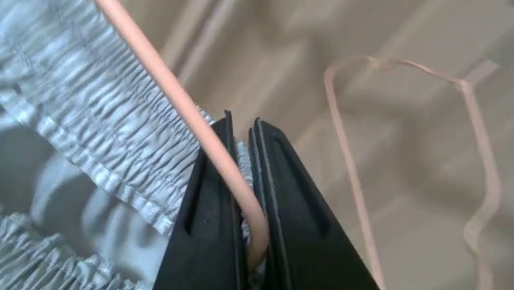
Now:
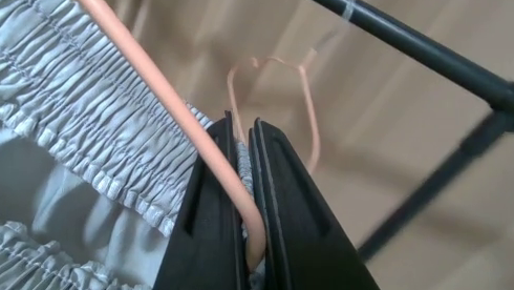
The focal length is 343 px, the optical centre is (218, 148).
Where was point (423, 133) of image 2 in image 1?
out of view
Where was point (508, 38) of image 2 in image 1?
out of view
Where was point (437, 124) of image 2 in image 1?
out of view
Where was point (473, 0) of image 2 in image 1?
out of view
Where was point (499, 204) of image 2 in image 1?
out of view
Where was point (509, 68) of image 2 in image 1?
out of view
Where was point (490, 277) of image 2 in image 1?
out of view
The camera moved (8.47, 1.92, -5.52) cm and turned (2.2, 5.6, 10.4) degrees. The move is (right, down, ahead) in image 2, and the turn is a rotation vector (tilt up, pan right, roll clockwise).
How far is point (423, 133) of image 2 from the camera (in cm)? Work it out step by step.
In image 1: out of view, so can't triangulate
Depth: about 54.5 cm
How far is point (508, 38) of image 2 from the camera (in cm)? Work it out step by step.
In image 1: out of view, so can't triangulate
Depth: about 43.8 cm
